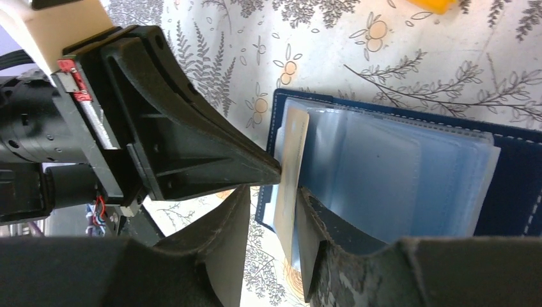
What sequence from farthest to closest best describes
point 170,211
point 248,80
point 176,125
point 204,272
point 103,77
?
point 170,211, point 248,80, point 176,125, point 103,77, point 204,272

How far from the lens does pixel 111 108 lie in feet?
0.453

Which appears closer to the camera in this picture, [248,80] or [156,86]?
[156,86]

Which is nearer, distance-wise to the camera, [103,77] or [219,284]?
[219,284]

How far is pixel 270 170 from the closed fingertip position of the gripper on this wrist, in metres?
0.033

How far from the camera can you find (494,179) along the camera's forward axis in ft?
0.398

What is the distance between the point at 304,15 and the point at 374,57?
0.059 meters

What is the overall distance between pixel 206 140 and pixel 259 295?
14.2 centimetres

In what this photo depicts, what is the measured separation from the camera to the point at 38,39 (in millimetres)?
118

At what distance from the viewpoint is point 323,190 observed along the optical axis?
6.06 inches

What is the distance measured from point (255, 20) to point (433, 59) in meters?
0.130

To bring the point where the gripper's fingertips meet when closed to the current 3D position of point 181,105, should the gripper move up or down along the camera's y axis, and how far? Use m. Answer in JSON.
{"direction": "up", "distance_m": 0.047}

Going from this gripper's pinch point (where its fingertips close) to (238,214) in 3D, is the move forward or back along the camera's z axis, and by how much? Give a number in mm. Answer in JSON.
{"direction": "back", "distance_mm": 49}

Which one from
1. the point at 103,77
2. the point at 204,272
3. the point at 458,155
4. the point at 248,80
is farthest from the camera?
the point at 248,80

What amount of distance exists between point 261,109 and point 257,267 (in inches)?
5.06

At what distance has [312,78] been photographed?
0.594 ft

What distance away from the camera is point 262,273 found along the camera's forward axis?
0.737 feet

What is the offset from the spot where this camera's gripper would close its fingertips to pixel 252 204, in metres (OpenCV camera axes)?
(-0.016, 0.020, 0.075)

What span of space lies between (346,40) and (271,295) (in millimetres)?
194

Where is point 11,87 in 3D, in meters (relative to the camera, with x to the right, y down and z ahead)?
(-0.152, -0.040, 0.159)

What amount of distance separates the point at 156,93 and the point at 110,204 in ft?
0.248

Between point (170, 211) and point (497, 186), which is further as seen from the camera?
point (170, 211)

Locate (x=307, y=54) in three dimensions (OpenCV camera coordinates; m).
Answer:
(0.022, -0.067, 0.183)

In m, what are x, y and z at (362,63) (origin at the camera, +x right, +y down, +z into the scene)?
(0.051, -0.054, 0.159)

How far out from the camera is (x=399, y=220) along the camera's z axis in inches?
5.09

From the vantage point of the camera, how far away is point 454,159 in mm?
111

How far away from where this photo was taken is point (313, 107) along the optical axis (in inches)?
6.00
